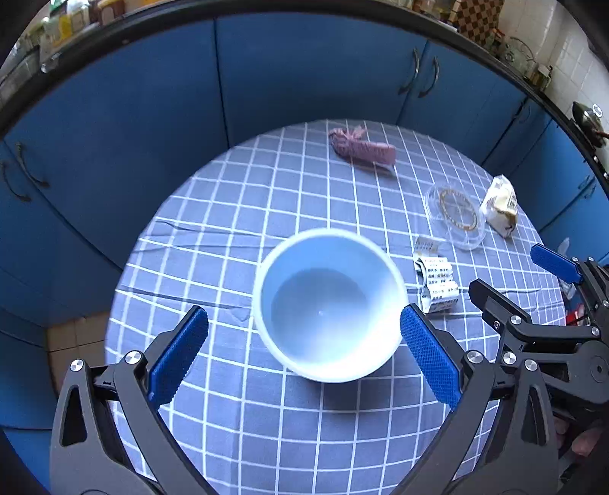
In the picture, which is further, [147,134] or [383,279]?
[147,134]

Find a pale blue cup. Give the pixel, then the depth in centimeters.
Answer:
[327, 305], 16.3 centimeters

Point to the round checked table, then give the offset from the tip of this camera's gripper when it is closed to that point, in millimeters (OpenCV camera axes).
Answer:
(267, 419), offset (-24, 83, -5)

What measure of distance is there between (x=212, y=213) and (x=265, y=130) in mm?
235

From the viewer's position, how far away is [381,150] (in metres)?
0.220

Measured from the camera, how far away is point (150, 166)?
0.312m

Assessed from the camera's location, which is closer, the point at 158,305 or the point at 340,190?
the point at 158,305

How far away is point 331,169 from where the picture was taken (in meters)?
0.233

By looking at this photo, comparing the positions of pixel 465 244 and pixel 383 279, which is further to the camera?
pixel 465 244

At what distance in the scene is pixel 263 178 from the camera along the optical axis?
218 mm

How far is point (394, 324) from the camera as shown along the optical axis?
0.400 feet

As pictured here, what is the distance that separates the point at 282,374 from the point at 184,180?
1.210 feet

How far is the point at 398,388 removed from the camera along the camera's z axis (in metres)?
0.142

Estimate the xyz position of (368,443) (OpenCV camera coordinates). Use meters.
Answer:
(0.047, 0.143, 0.120)

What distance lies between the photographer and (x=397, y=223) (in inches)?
8.31

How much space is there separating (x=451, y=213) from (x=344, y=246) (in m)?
0.167

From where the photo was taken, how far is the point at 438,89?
1.262 feet

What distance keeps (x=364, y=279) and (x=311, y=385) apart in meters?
0.082

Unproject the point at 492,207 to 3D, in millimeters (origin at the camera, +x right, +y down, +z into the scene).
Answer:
(234, -47, 219)
